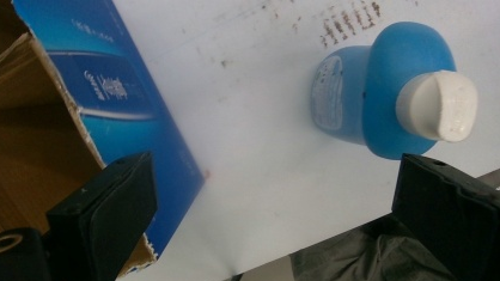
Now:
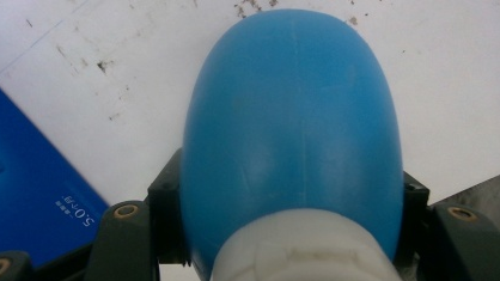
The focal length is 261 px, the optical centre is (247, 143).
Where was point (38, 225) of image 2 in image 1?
[172, 162]
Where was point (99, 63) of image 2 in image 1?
[223, 62]
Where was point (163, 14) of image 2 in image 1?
[273, 36]
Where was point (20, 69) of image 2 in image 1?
[166, 60]
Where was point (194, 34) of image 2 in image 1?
[291, 50]
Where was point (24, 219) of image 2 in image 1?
[167, 155]
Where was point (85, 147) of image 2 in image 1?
[194, 120]
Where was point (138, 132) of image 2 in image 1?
[237, 113]
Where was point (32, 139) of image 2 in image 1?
[163, 107]
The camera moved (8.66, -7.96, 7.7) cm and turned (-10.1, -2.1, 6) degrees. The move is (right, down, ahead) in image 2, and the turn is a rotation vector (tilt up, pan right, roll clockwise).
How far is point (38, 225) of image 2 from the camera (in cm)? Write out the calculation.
Match in image 1: (172, 162)
Lens distortion: small
Corrected for the turn = (172, 162) rotated by (10.1, 2.1, -6) degrees = (182, 123)
Shift in x = 182 - 38 = 144 px
Pixels from centre = 182 - 247 = -65 px
Depth = (focal length × move right - pixels from centre × move ahead) / shift = (261 × 8.66 - (-65) × 7.7) / 144 = (2260.26 - (-500.5)) / 144 = 2760.76 / 144 = 19.2 cm
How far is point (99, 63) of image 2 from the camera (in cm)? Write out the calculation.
Match in image 1: (223, 62)
Lens distortion: small
Corrected for the turn = (223, 62) rotated by (10.1, 2.1, -6) degrees = (220, 11)
Shift in x = 220 - 99 = 121 px
Pixels from centre = 220 - 247 = -27 px
Depth = (focal length × move right - pixels from centre × move ahead) / shift = (261 × 8.66 - (-27) × 7.7) / 121 = (2260.26 - (-207.9)) / 121 = 2468.16 / 121 = 20.4 cm
